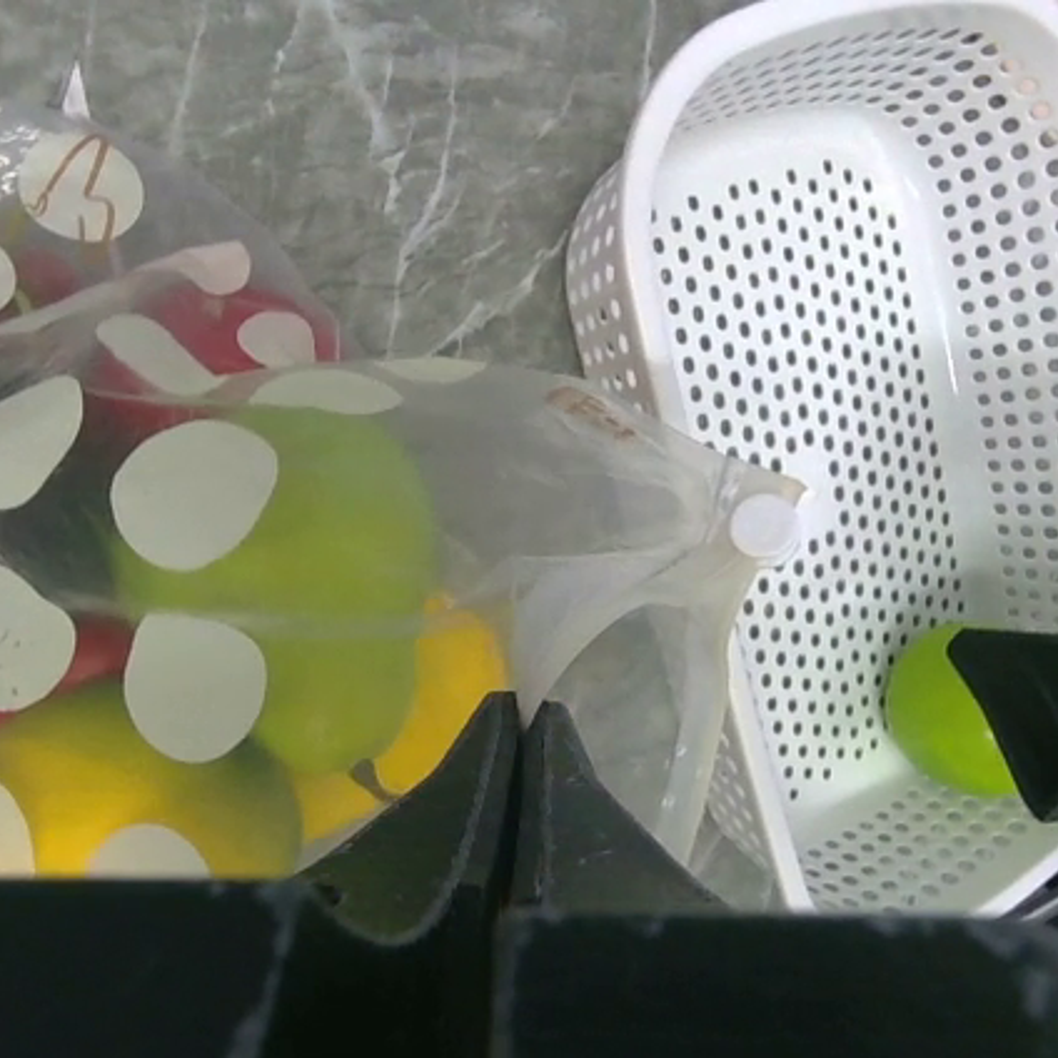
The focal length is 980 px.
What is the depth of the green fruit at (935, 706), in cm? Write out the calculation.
Actual size ≈ 7.2 cm
Edge pixels: (913, 641), (964, 792)
Apparent size = sqrt((964 - 913)^2 + (792 - 641)^2) = 159 px
Depth = focal length * actual size / apparent size = 980 * 7.2 / 159 = 44.4 cm
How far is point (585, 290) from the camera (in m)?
0.338
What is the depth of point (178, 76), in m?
0.298
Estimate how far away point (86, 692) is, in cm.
18.2
